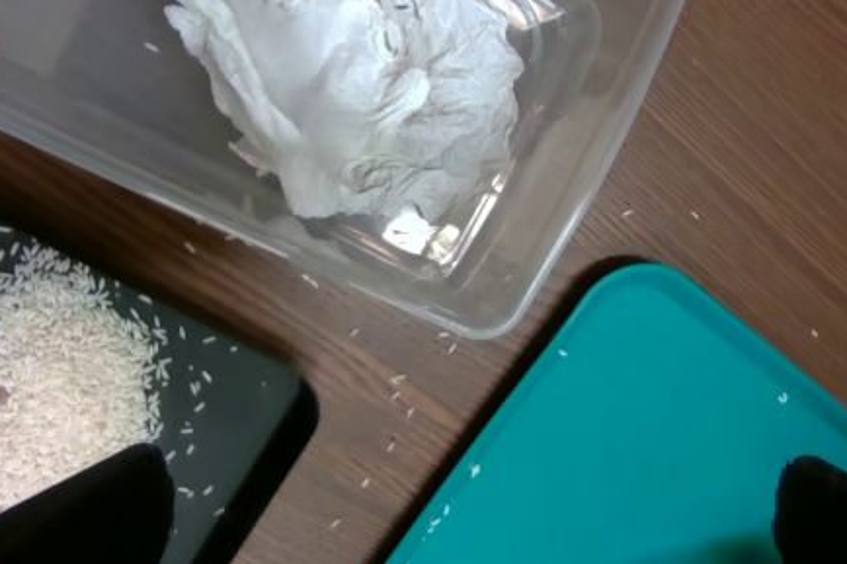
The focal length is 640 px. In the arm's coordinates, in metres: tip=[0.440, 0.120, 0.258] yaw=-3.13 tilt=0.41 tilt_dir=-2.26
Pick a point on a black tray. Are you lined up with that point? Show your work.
Black tray: pixel (254, 422)
Where the gripper would land: (347, 249)
Offset right in the image ≈ -0.051 m
Offset up in the image ≈ -0.096 m
Image right, in the arm's axes = (cos(yaw), sin(yaw)) = (cos(-3.13), sin(-3.13)) = (-1.000, -0.012)
Image up, in the arm's axes = (-sin(yaw), cos(yaw)) = (0.012, -1.000)
Move = offset right × image right + offset up × image up = -0.051 × (-1.000, -0.012) + (-0.096) × (0.012, -1.000) = (0.050, 0.097) m
Target = tip + move = (0.440, 0.120) + (0.050, 0.097) = (0.490, 0.217) m
Length of the move = √(0.050² + 0.097²) = 0.109 m
Lined up (within 0.02 m)? 0.109 ≥ 0.02, so no
